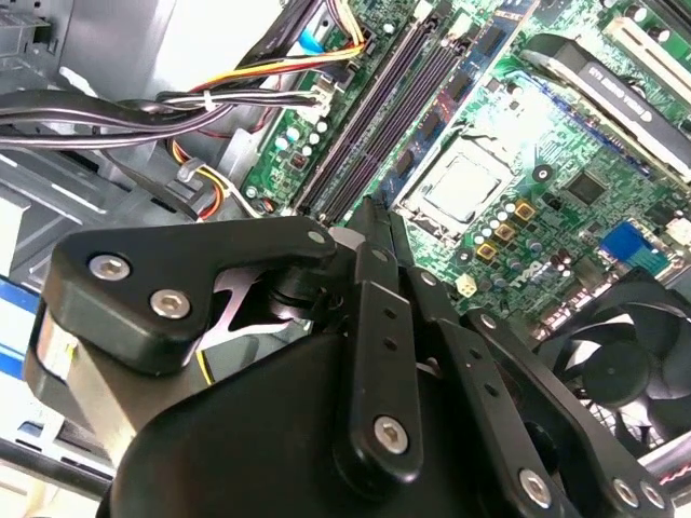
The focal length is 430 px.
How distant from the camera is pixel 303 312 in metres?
0.112

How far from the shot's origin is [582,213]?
11.07 inches

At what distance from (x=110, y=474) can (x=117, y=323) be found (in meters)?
0.193

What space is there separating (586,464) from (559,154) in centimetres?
22.4

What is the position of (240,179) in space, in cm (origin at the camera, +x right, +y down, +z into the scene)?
(-7.1, -5.3, 29.3)

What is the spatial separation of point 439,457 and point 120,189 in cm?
29.9

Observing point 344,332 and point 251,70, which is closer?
point 344,332

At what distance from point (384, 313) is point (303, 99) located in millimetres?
166

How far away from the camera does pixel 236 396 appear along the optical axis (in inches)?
2.60

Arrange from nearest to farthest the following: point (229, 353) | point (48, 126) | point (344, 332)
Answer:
1. point (344, 332)
2. point (48, 126)
3. point (229, 353)

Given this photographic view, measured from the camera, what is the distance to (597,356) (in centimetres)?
23.4

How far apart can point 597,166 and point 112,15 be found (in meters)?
0.313

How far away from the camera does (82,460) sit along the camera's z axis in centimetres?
20.7

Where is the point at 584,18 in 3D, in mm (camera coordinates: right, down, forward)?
(127, -126, 224)

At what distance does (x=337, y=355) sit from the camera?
0.275ft

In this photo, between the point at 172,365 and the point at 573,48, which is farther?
the point at 573,48

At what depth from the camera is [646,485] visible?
8.4 centimetres

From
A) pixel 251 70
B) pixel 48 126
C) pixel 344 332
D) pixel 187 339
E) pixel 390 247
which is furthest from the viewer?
pixel 48 126

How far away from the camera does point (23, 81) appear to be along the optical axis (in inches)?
10.03

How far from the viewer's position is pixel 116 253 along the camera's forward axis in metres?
0.076

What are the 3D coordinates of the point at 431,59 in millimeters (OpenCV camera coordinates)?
(48, -109, 236)

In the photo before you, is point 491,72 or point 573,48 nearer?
point 573,48

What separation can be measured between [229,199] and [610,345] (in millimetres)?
254
